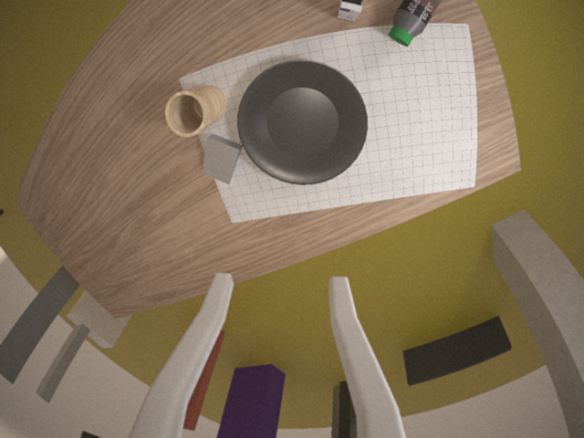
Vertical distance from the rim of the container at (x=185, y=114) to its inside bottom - 76 mm
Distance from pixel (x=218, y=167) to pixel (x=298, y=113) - 153 mm
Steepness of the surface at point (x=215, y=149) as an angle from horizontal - 16 deg
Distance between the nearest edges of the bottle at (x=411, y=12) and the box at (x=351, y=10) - 45 mm
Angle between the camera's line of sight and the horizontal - 57 deg
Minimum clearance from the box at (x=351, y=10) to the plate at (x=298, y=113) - 68 mm
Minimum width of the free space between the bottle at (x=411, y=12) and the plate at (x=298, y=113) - 82 mm
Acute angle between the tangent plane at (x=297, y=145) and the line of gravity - 90 deg
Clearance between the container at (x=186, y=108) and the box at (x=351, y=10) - 191 mm
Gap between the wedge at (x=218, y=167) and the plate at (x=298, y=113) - 7 mm
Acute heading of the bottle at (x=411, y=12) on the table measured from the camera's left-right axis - 64 deg
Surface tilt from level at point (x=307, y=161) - 23 deg
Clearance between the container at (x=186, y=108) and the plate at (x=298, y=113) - 23 mm
